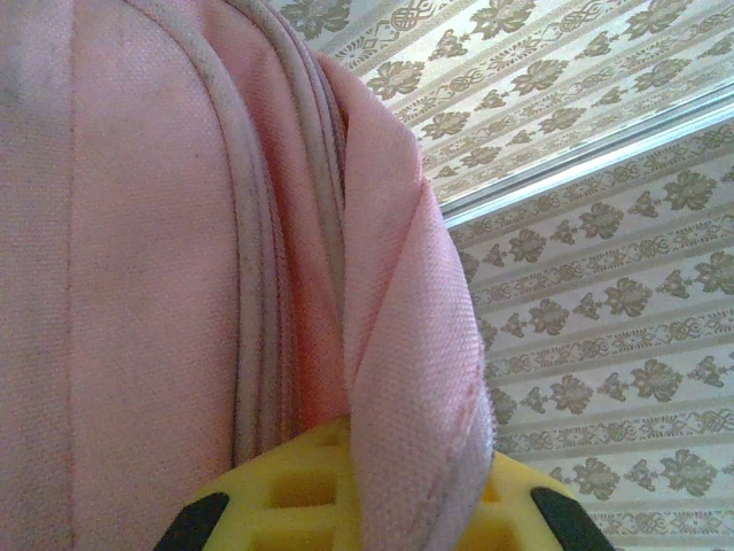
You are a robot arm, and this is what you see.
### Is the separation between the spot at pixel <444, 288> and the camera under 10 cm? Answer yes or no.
yes

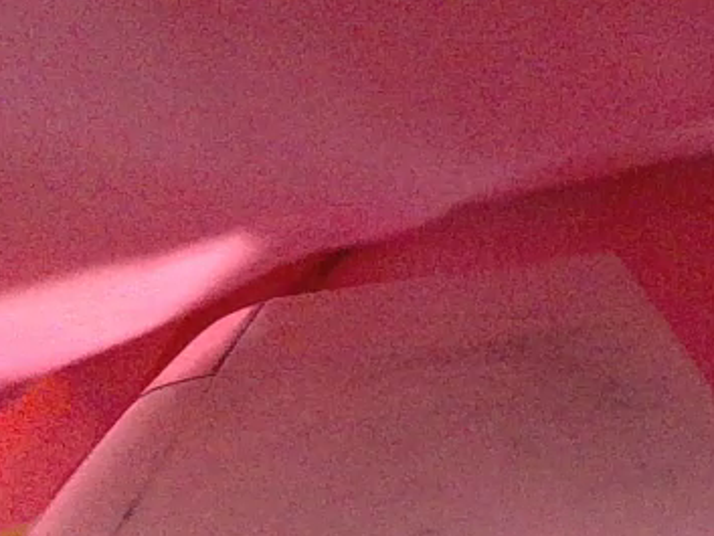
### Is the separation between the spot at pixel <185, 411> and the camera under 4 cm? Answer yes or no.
no

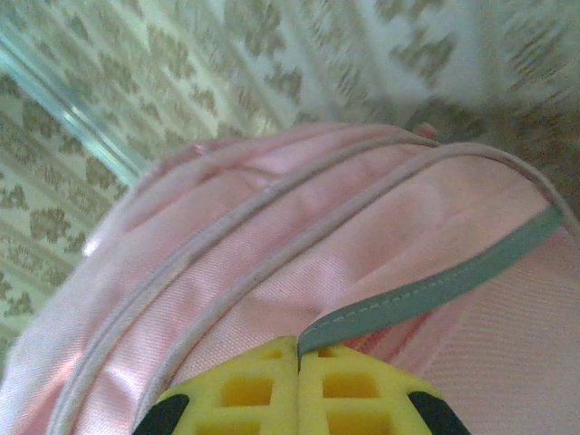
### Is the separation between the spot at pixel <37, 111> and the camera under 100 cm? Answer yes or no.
yes

